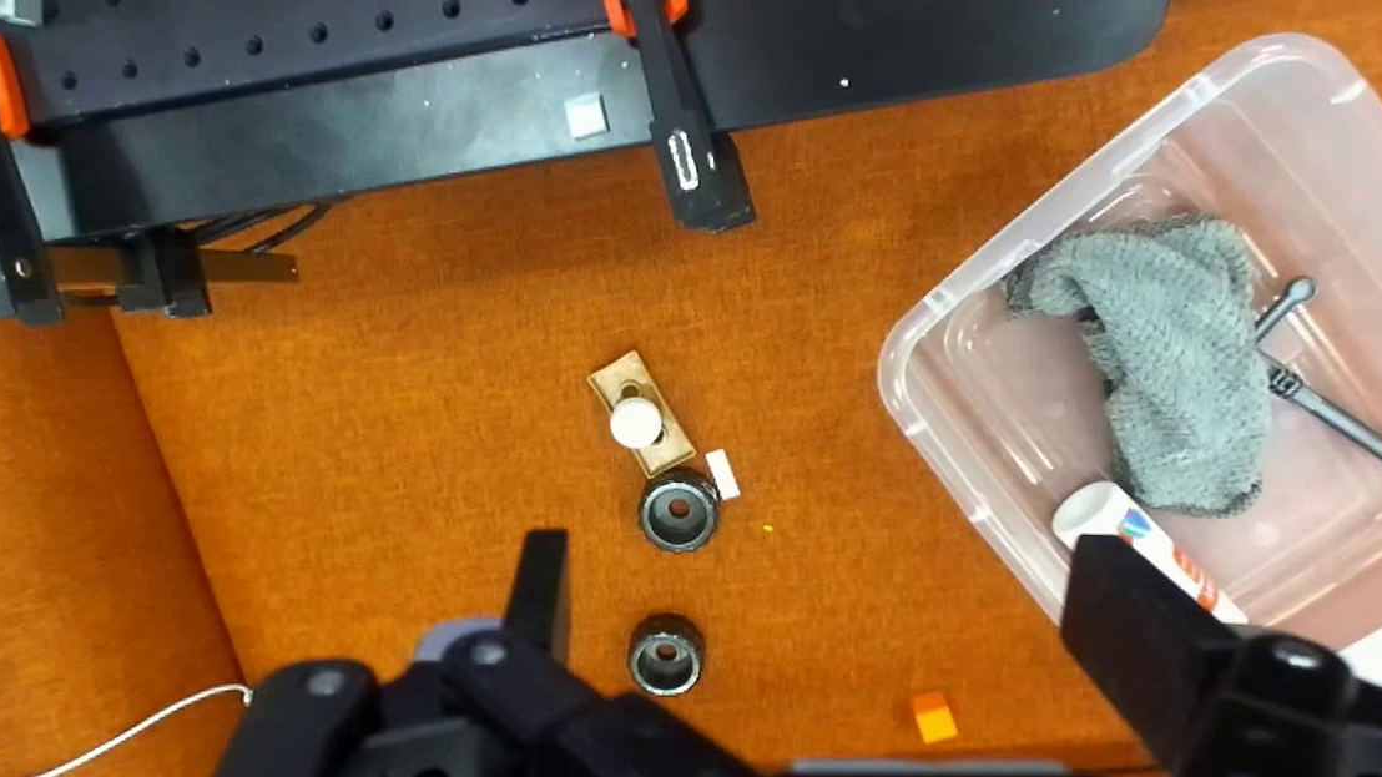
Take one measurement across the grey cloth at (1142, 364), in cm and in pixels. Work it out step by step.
Physical size ≈ 19.2 cm
Opposite edges: (1120, 229), (1166, 507)
Size in the image = √((1166 − 1120)² + (507 − 229)²) = 282 px
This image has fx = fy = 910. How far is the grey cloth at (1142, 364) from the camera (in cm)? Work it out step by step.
Depth = focal length × physical size ÷ size in the image = 910 × 19.2 ÷ 282 = 62.0 cm
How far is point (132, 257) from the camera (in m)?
0.417
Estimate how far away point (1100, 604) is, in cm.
14.9
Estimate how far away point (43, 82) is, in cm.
35.4
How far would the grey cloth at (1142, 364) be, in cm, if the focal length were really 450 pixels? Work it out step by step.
Depth = focal length × physical size ÷ size in the image = 450 × 19.2 ÷ 282 = 30.6 cm
